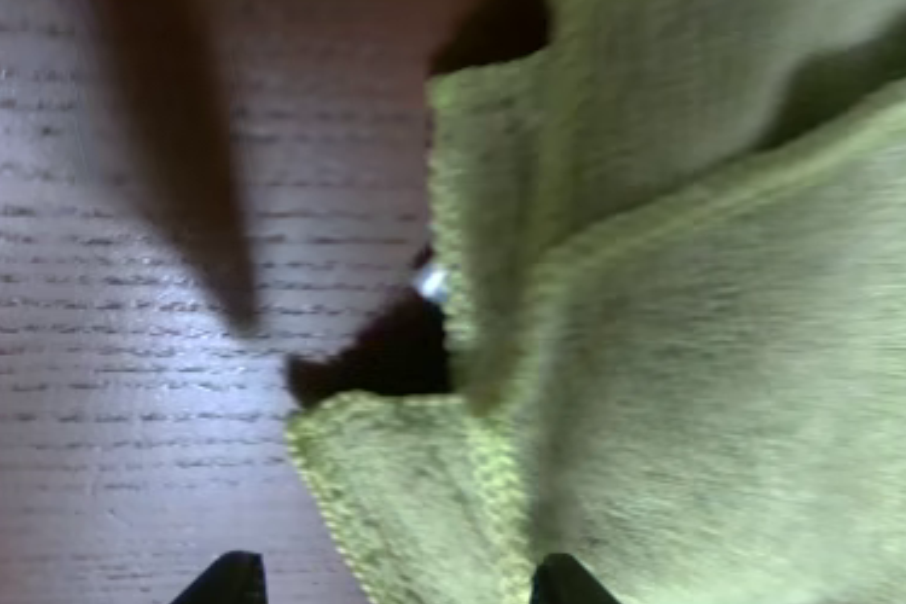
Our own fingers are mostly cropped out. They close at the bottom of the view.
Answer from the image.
Where does the cloth seen at (796, 194) sit, left or right, with respect to the gripper?
1) left
2) right
2) right
up or down in the cam view to aim at the cloth seen at (796, 194)
1) up
2) down
1) up
find the forward offset of the cloth seen at (796, 194) from the fingertips along the gripper's pointing direction
1) 2.5 cm
2) 9.4 cm
3) 18.2 cm
4) 4.8 cm
1) 2.5 cm
